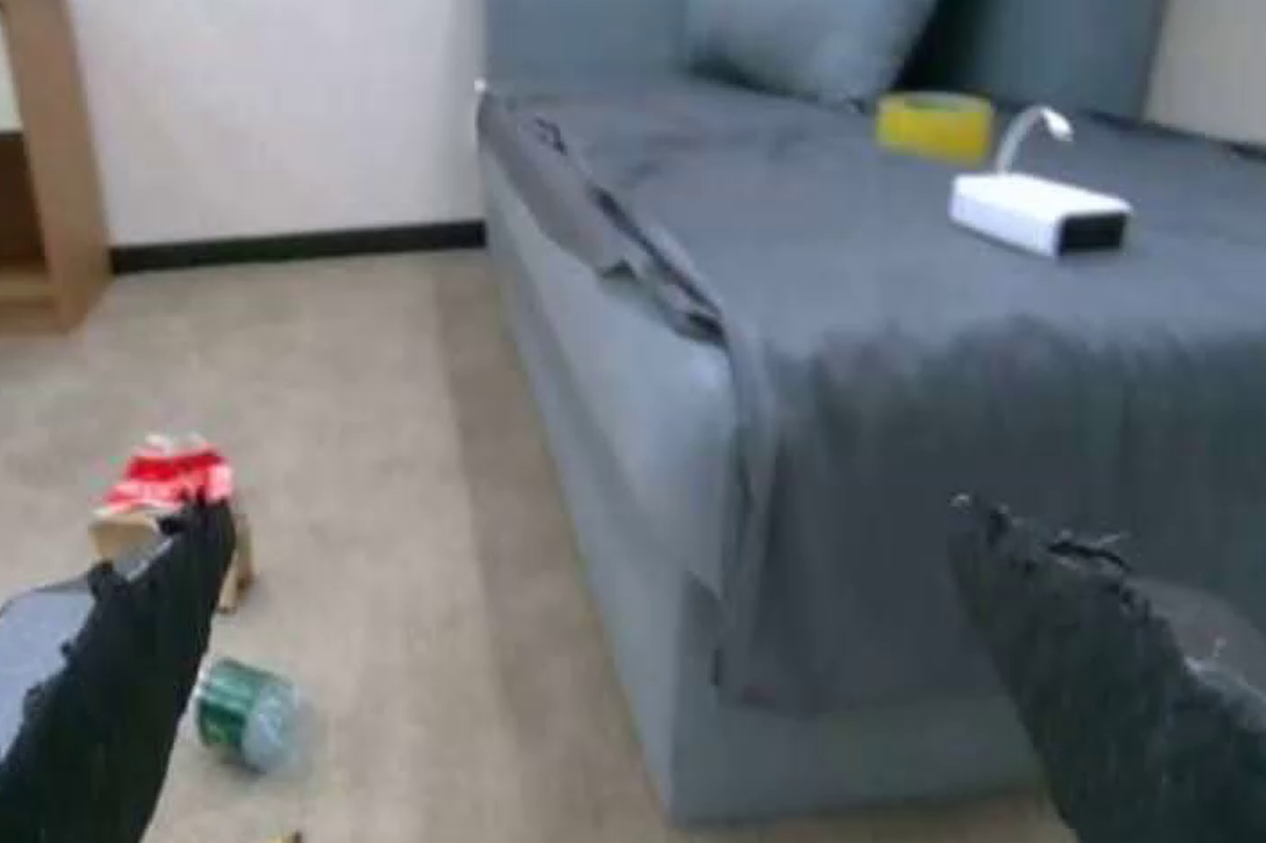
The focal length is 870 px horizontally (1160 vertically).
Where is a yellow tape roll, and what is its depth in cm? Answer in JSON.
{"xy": [933, 124], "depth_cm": 93.7}
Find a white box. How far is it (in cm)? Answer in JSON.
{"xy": [1039, 210], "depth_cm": 66.2}
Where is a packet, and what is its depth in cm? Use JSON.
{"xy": [171, 469], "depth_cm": 108.3}
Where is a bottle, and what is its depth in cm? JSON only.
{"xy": [248, 713], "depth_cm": 71.9}
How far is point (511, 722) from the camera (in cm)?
79.8
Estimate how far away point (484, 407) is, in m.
1.33
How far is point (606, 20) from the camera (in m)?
1.70
